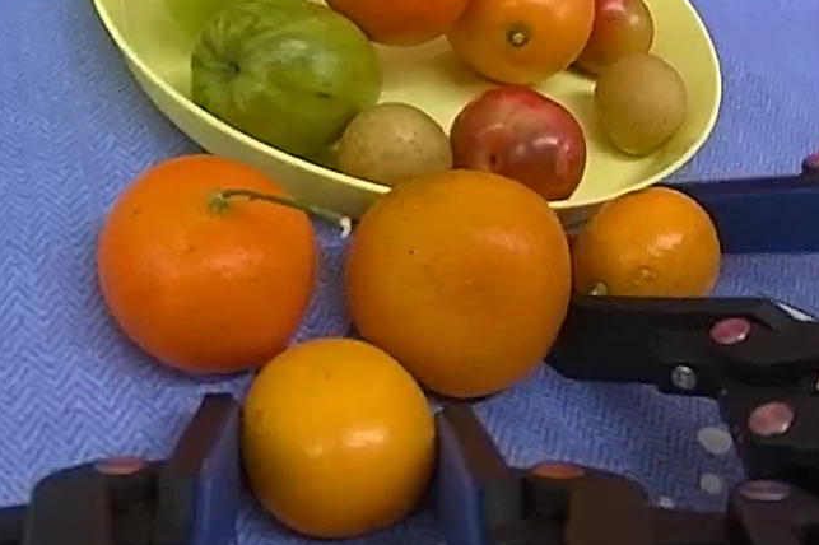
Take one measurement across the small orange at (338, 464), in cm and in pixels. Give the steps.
Real size ≈ 3.2 cm
Edge pixels: (338, 339), (338, 539)
Size in the image = 539 − 339 = 200 px
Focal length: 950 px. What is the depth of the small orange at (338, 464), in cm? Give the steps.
Distance from the camera = focal length × real size ÷ size in the image = 950 × 3.2 ÷ 200 = 15.2 cm
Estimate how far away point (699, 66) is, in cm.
27.0
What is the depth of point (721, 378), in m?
0.16
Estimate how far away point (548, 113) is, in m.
0.21
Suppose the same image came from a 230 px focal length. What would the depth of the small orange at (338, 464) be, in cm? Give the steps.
Distance from the camera = focal length × real size ÷ size in the image = 230 × 3.2 ÷ 200 = 3.7 cm
